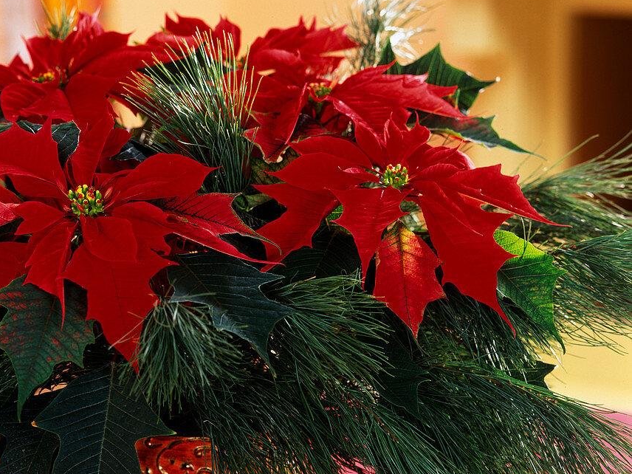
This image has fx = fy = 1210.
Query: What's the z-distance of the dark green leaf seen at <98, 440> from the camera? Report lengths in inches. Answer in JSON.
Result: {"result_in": 34.4}
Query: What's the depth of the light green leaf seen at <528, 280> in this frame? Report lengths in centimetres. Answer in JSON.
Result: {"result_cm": 93.5}
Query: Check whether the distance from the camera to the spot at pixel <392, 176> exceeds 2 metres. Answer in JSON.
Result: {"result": false}
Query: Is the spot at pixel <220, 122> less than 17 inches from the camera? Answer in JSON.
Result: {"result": false}
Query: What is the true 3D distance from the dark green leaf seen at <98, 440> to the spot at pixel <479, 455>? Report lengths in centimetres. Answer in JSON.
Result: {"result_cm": 30.6}
